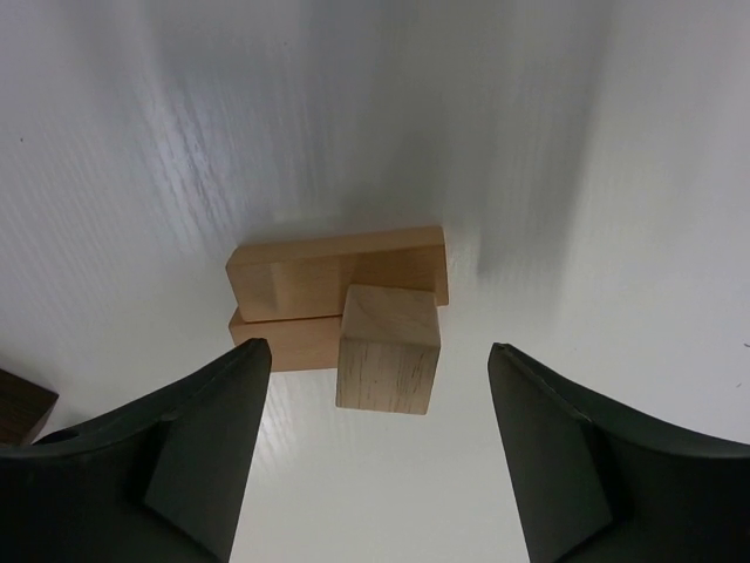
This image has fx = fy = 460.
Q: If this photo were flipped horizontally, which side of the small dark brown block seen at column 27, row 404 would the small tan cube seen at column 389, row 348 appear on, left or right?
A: Left.
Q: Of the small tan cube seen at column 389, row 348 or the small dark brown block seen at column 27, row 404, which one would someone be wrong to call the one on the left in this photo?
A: The small tan cube.
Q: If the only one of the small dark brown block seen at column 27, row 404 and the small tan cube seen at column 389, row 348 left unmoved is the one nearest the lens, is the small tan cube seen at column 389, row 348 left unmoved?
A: Yes.
